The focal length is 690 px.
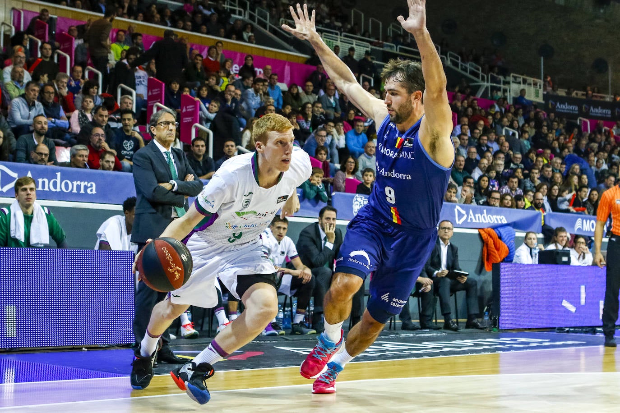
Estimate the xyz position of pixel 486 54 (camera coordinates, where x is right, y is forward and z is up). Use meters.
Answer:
(6.86, 26.81, 5.91)

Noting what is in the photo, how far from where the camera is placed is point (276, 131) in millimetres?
4027

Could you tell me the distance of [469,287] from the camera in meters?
10.5

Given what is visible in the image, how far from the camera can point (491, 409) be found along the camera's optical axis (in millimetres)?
3602

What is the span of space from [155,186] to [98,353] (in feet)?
6.15

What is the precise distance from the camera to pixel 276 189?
4176mm

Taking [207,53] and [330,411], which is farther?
[207,53]

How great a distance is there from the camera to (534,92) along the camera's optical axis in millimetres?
23641

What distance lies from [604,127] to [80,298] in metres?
20.9

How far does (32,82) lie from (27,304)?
15.0ft

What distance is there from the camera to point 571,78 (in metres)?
27.5

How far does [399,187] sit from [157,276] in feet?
5.03

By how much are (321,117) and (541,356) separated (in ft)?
26.9

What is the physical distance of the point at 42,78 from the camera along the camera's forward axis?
1063cm

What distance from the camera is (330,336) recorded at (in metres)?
4.35

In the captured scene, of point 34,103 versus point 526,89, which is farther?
point 526,89

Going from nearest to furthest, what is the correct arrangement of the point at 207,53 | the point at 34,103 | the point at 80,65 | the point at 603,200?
the point at 603,200, the point at 34,103, the point at 80,65, the point at 207,53

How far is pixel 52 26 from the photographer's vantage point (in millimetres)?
13273

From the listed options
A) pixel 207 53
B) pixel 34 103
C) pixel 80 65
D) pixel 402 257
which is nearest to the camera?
pixel 402 257

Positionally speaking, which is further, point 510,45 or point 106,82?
point 510,45

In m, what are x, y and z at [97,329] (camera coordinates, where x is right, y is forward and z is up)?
(-2.05, 6.66, -1.19)

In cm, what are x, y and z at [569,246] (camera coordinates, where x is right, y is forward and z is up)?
(466, 1240, -72)

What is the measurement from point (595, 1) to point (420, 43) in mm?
26289
